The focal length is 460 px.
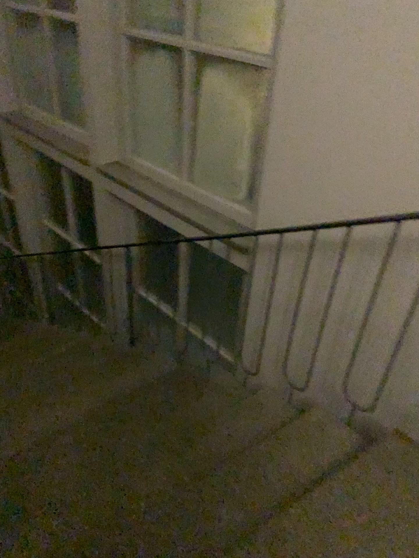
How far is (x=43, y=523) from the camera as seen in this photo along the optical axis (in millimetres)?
1643

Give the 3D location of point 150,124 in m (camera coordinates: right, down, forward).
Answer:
(-0.39, -1.00, 3.11)

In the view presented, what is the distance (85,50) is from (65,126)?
606mm

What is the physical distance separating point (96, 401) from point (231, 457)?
115cm

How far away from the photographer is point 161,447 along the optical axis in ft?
6.56

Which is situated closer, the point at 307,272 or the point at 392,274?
the point at 392,274

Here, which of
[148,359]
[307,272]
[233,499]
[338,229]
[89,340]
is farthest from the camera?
[89,340]

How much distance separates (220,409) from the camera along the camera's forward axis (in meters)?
2.16

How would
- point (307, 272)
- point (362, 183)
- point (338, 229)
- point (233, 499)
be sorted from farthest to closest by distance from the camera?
point (307, 272) > point (338, 229) > point (362, 183) > point (233, 499)

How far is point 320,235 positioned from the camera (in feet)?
7.11

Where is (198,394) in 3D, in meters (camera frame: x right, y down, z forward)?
(-0.05, 0.62, 2.37)

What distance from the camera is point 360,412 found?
2275 millimetres

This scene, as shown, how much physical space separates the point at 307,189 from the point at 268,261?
1.70ft

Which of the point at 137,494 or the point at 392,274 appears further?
the point at 392,274

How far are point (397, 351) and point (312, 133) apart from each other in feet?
3.39

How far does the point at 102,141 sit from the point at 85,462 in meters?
2.25

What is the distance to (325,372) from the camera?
2.47 meters

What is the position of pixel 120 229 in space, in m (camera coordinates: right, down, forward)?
(-0.72, -0.36, 3.75)

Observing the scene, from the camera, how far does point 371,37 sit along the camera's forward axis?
5.46ft

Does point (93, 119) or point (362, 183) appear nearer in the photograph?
point (362, 183)

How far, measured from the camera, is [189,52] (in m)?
2.68

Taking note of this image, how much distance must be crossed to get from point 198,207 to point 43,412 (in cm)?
156

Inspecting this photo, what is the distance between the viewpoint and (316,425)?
6.06 feet
